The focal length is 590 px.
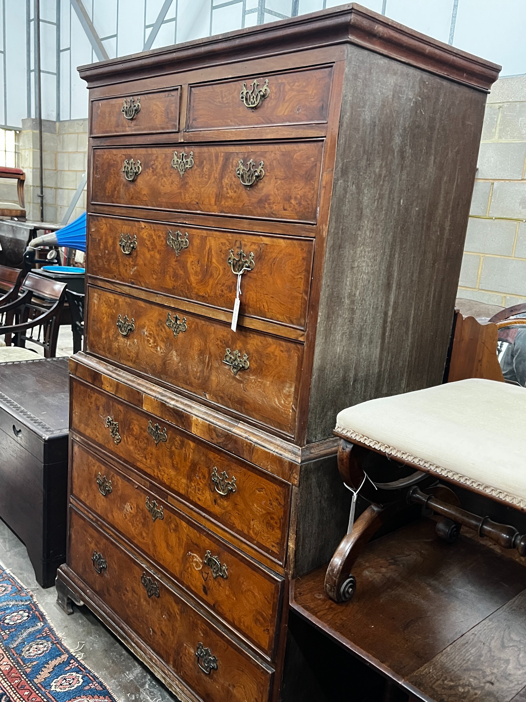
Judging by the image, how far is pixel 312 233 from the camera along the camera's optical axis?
1.28 meters

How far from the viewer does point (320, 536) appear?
4.74 ft

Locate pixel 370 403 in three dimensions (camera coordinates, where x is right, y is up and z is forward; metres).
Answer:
(0.23, -0.11, 1.28)

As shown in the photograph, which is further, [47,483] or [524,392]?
[47,483]

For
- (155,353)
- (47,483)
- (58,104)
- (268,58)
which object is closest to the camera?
(268,58)

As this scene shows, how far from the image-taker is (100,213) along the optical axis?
6.35ft

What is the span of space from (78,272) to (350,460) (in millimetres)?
3874

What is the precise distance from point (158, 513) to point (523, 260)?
8.87 ft

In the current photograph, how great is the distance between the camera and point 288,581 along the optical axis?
1.40 meters

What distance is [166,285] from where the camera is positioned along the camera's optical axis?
5.56 feet

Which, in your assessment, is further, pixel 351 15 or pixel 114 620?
pixel 114 620

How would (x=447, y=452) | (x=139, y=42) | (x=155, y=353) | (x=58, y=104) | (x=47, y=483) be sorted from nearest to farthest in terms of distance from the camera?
(x=447, y=452), (x=155, y=353), (x=47, y=483), (x=139, y=42), (x=58, y=104)

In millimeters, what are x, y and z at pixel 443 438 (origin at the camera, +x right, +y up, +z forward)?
(337, -163, 1107)

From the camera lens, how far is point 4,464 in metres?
2.62

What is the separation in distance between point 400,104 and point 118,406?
47.6 inches

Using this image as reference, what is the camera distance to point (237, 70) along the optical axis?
140cm

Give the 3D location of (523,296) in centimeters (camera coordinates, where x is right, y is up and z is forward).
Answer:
(152, 32, 346)

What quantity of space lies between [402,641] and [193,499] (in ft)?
2.16

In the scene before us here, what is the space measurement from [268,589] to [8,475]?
1617 millimetres

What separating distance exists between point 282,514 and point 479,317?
1.10m

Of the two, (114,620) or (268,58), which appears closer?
(268,58)

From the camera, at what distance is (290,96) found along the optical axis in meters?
1.29

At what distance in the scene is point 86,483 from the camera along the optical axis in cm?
212
